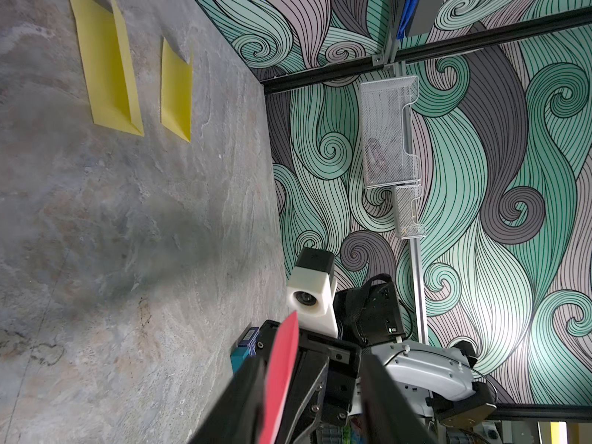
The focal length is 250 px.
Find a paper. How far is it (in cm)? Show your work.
Pixel: (105, 51)
Opposite edges: (84, 72), (132, 63)
Size in pixels = √((132 - 84)² + (72 - 63)²) = 49 px
Real size ≈ 5.4 cm
Distance = focal length × real size / size in pixels = 250 × 5.4 / 49 = 27.6 cm
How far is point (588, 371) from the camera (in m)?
0.728
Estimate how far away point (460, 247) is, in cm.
76.9
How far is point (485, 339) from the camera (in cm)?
77.9
